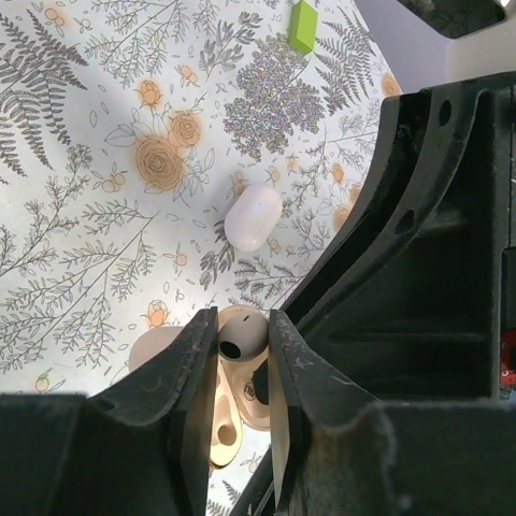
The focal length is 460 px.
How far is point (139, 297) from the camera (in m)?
0.335
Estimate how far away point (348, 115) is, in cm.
52.2
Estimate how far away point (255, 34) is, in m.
0.445
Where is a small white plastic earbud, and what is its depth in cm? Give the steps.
Location: (243, 332)
Endpoints: (243, 310), (243, 361)
Apparent size = 361 - 310 = 51 px
Real size ≈ 1.6 cm
Depth = focal length · real size / apparent size = 460 · 1.6 / 51 = 14.4 cm
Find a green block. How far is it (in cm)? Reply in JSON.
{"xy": [303, 24], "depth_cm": 47.8}
